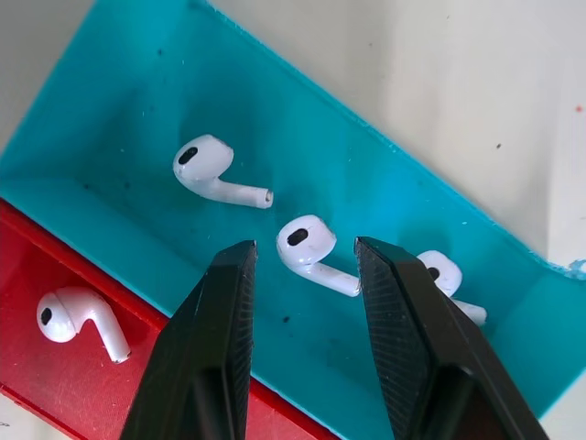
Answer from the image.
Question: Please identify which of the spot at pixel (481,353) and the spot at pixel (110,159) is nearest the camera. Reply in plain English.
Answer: The spot at pixel (481,353) is nearer.

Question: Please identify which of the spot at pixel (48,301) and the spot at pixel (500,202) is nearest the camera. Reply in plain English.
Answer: The spot at pixel (48,301) is nearer.

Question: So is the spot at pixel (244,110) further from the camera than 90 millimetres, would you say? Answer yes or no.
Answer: yes

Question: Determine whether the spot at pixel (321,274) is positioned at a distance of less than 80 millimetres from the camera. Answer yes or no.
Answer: no

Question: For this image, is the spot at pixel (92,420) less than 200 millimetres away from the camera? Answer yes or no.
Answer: yes

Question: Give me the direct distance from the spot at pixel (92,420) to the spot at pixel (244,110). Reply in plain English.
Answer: ~132 millimetres

